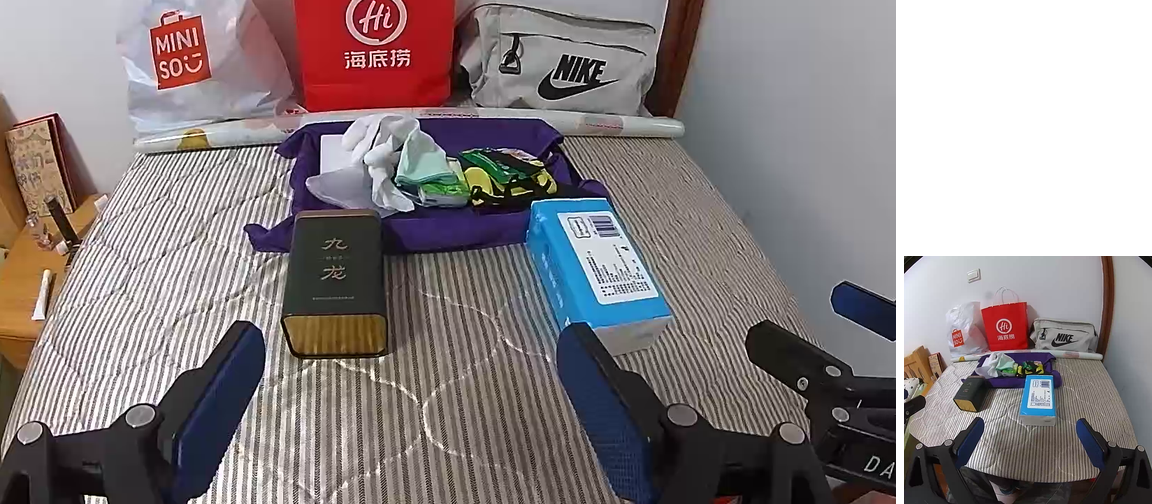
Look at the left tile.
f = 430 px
Q1. The dark tin box at pixel [338, 283] — real length?
[A] 13.2 cm
[B] 26.1 cm
[C] 51.9 cm
A1. [A]

Q2. Width of the dark tin box at pixel [338, 283] please.
[A] 7.7 cm
[B] 11.1 cm
[C] 5.4 cm
[D] 15.9 cm
A2. [A]

Q3. Which one is deeper in the image, the red paper bag at pixel [377, 20] or the dark tin box at pixel [338, 283]?
[A] the dark tin box
[B] the red paper bag
A3. [B]

